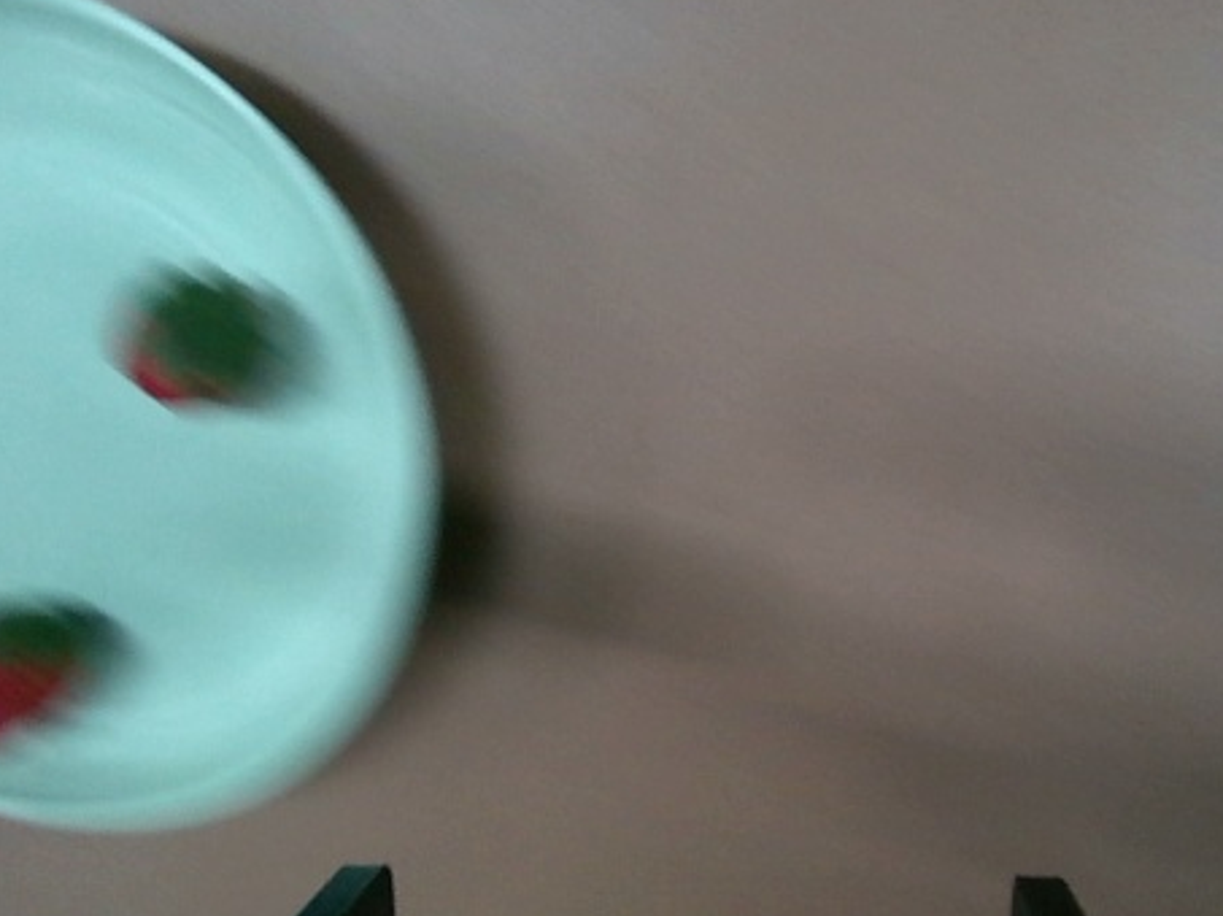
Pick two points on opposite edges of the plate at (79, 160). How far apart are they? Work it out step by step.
Physical size ≈ 18.5 cm
Edges: (167, 41), (167, 825)
Apparent size = 825 - 41 = 784 px
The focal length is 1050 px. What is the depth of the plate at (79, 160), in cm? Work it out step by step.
Depth = focal length · physical size / apparent size = 1050 · 18.5 / 784 = 24.8 cm
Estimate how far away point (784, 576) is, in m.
0.263
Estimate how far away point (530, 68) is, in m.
0.234
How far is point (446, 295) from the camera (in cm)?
24.9
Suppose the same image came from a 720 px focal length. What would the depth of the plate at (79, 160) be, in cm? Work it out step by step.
Depth = focal length · physical size / apparent size = 720 · 18.5 / 784 = 17.0 cm
